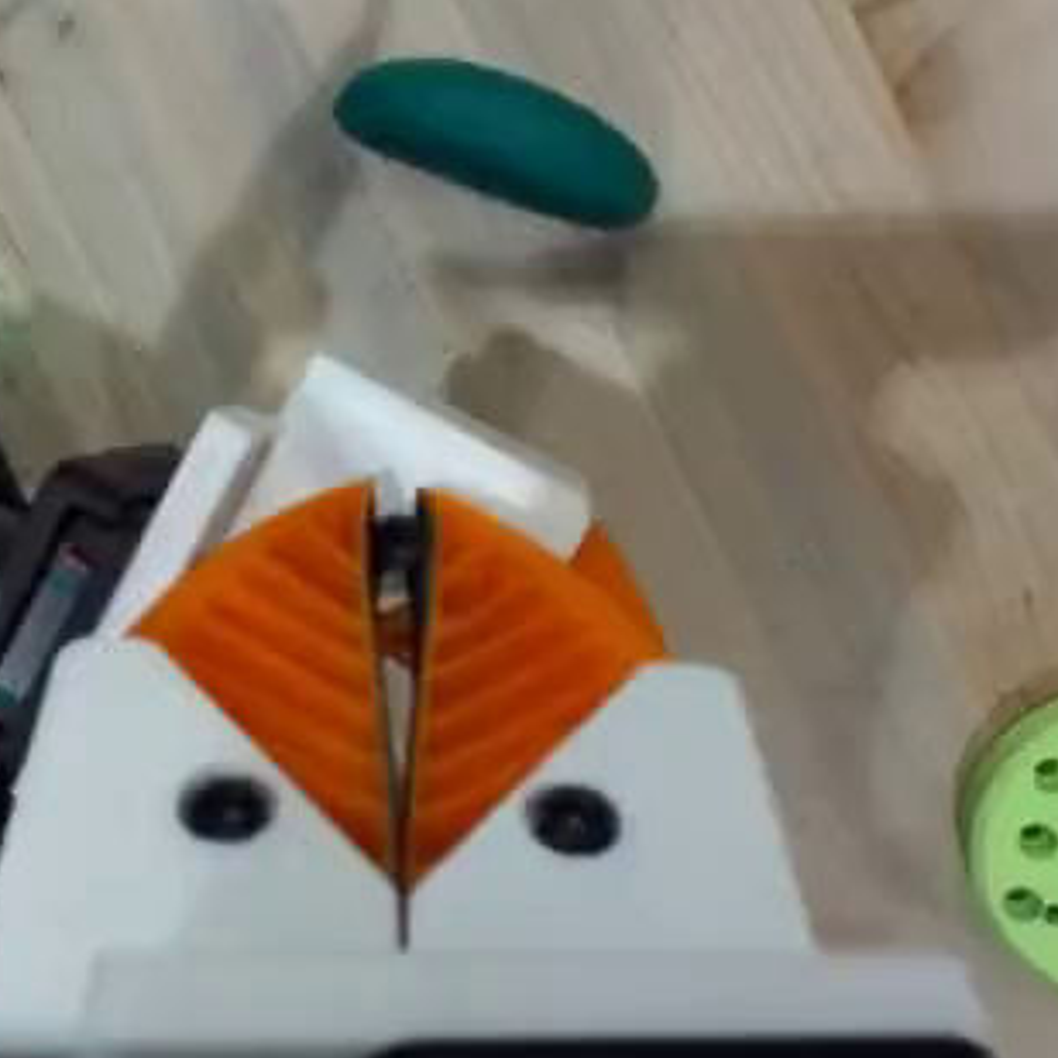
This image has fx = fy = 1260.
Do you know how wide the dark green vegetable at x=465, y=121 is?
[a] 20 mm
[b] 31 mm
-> b
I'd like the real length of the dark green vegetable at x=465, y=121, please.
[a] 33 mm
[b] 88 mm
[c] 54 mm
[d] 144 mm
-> b
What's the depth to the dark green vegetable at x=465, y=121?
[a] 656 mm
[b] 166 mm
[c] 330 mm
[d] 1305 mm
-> c
